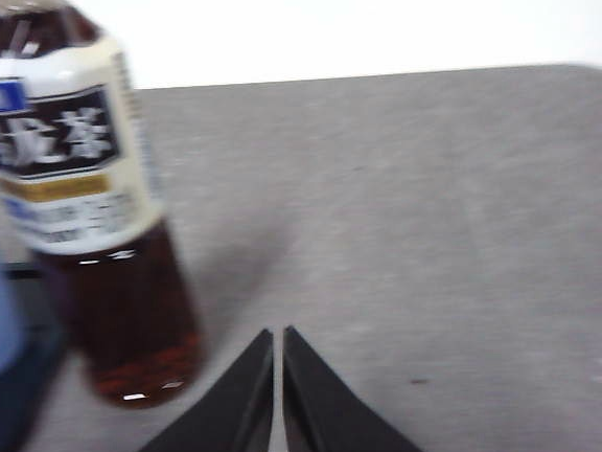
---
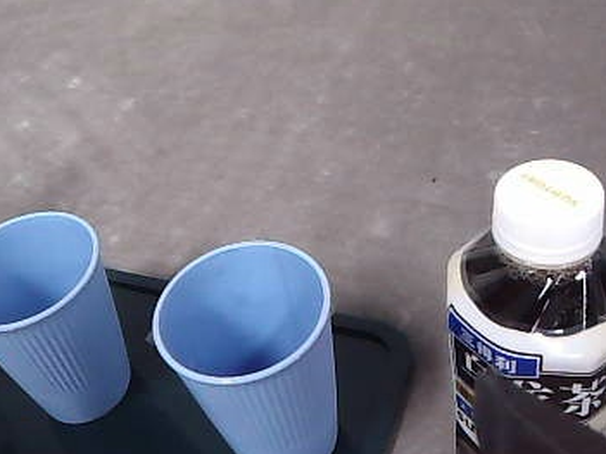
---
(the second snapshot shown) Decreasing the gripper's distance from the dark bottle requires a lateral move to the right.
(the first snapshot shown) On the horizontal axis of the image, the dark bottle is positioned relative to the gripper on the left.
